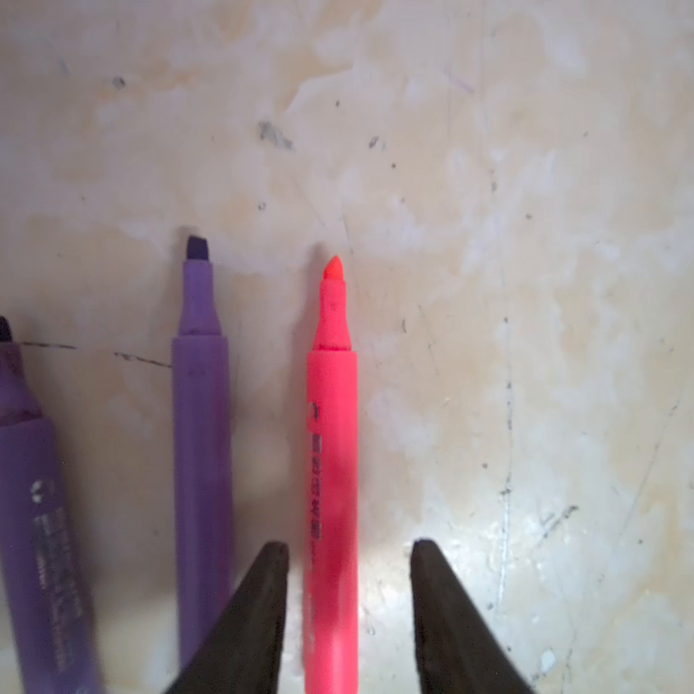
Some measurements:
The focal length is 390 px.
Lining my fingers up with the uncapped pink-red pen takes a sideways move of 5 millimeters left.
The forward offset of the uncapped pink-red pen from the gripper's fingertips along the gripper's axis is 23 millimeters.
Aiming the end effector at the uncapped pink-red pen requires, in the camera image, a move up.
